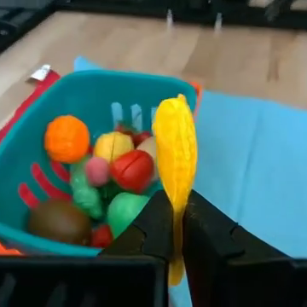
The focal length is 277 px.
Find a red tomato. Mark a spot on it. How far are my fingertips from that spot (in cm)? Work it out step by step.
Where the fingertips would meet: pixel (170, 205), depth: about 11.0 cm
Red tomato: pixel (131, 171), depth: about 27.4 cm
Ahead = object depth - fingertip depth = 27.4 - 11.0 = 16.4 cm
Right of the fingertips: about -2.3 cm
Down from the fingertips: about -0.5 cm
Distance = sqrt(ahead^2 + right^2 + down^2) = sqrt(16.4^2 + (-2.3)^2 + (-0.5)^2) = 16.6 cm
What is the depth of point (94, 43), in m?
0.58
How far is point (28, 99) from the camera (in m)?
0.46
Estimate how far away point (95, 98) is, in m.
0.35
